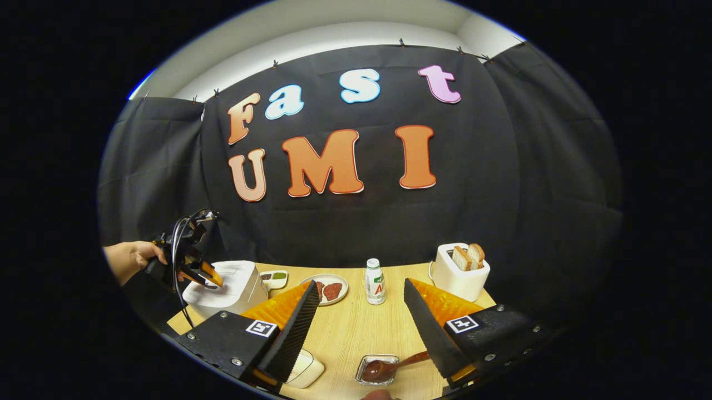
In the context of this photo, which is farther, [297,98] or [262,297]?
[297,98]

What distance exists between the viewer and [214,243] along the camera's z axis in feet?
3.200

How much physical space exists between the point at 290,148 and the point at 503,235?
3.929 ft

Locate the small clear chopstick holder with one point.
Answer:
(386,360)

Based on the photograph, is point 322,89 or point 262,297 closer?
point 262,297

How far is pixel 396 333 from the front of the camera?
356mm

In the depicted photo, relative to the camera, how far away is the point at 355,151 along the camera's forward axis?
2.412 feet

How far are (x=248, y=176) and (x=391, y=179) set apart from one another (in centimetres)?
73.7

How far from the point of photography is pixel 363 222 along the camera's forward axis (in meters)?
0.803

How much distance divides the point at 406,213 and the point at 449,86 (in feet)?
2.514

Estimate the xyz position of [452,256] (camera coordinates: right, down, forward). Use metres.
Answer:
(0.305, 0.194, 0.493)

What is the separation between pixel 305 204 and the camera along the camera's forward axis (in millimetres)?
818

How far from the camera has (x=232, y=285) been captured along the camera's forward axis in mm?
368

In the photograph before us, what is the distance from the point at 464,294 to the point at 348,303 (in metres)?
0.381

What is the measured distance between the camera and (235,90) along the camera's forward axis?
69.2 centimetres

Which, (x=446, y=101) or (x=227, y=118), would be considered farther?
(x=227, y=118)

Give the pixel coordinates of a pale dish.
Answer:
(306, 370)

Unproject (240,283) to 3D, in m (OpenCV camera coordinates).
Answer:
(-0.340, 0.264, 0.382)

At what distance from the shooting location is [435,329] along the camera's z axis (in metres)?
0.067
